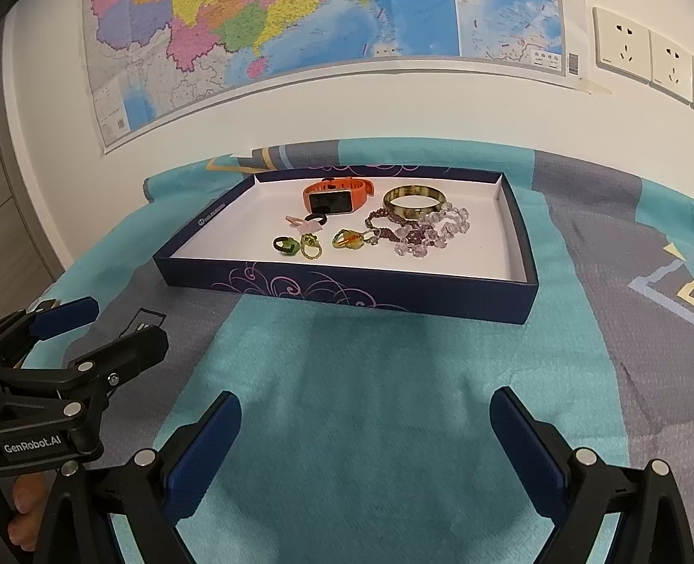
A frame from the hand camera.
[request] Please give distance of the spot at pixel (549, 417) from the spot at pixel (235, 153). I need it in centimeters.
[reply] The direct distance between the spot at pixel (549, 417) and the spot at pixel (235, 153) works out to 51.9 centimeters.
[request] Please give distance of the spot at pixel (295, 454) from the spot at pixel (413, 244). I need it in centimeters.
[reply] The direct distance between the spot at pixel (295, 454) and the spot at pixel (413, 244) works out to 17.4 centimeters.
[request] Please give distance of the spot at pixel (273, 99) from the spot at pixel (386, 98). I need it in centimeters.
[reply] The direct distance between the spot at pixel (273, 99) and the spot at pixel (386, 98) works out to 16.5 centimeters.
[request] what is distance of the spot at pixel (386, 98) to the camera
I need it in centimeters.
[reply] The spot at pixel (386, 98) has a depth from the camera of 34.6 centimeters.
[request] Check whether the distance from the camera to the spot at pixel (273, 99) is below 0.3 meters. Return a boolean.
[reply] false
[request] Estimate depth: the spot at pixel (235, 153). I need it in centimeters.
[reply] From the lens, the spot at pixel (235, 153) is about 45.1 centimeters away.
